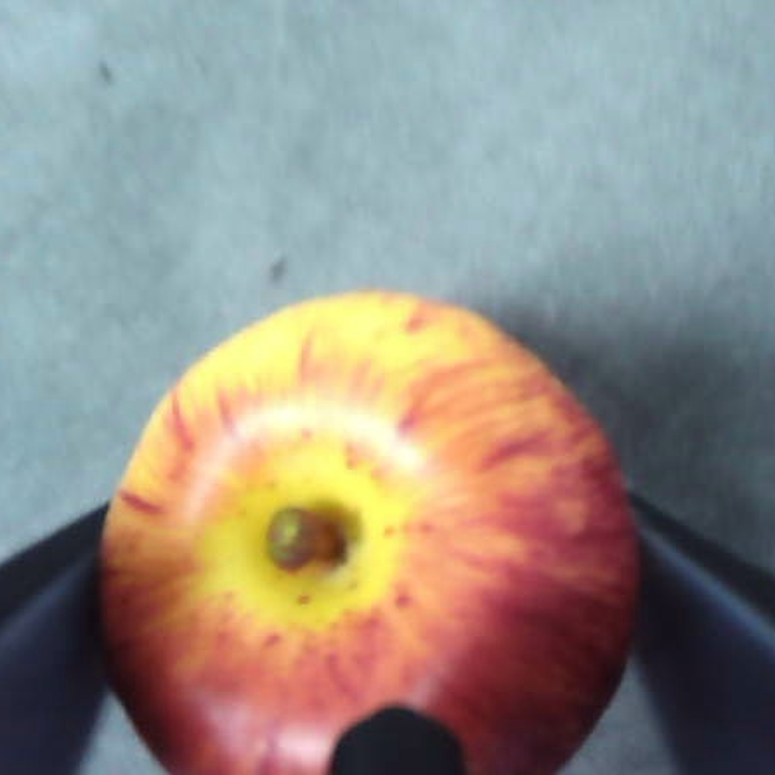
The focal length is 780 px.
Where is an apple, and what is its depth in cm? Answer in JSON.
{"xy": [368, 510], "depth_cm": 8.7}
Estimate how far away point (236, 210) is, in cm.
16.8
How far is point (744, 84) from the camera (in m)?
0.16
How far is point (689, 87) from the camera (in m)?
0.16
